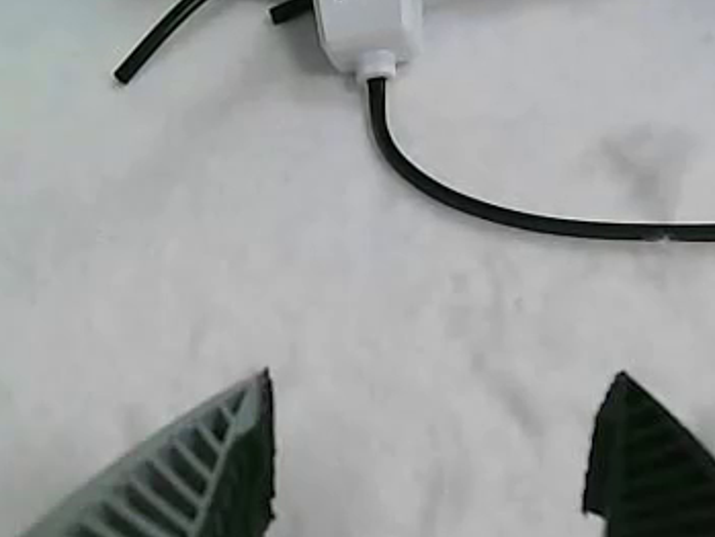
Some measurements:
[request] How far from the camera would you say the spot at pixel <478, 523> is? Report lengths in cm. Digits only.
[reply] 19.3
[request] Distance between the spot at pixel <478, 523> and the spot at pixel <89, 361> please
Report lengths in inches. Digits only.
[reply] 4.1
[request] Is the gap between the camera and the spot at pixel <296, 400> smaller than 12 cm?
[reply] No.
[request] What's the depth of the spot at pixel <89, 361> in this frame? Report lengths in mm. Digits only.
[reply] 232
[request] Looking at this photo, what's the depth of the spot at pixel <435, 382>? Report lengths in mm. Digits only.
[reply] 214
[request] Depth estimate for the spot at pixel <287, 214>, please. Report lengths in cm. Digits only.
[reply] 25.1
